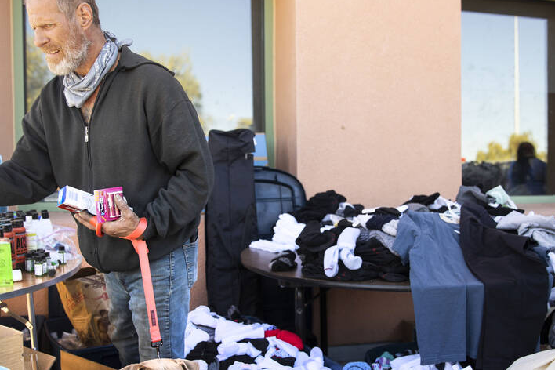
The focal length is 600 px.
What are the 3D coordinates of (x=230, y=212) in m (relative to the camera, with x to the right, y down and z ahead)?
(-0.33, 0.20, 4.36)

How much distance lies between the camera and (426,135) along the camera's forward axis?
4866mm

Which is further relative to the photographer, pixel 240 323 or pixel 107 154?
pixel 240 323

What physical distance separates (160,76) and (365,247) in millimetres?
1604

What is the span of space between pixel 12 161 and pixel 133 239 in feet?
2.53

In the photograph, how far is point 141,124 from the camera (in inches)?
89.9

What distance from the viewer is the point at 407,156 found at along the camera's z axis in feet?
15.9

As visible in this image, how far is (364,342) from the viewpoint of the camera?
4.81 m

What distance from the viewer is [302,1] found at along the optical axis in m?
4.65

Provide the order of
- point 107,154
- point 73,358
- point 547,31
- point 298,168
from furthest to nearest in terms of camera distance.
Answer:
point 547,31 > point 298,168 > point 73,358 > point 107,154

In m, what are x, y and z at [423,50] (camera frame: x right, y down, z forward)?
(1.17, -1.07, 4.86)

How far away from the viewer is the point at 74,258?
11.5 feet

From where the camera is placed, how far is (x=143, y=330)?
2.35m

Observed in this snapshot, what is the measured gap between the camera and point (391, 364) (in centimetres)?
315

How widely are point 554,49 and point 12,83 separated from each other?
4795mm

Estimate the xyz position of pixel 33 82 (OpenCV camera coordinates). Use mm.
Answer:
(-1904, -790, 4861)

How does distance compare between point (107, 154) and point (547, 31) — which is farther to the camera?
point (547, 31)

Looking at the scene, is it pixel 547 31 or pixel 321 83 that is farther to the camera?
pixel 547 31

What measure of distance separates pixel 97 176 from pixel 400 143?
9.89 ft

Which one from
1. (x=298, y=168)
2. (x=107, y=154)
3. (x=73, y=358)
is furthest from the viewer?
(x=298, y=168)

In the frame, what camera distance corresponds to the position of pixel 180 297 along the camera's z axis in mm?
2408

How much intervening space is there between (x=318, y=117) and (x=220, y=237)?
120cm

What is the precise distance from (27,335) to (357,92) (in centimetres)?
292
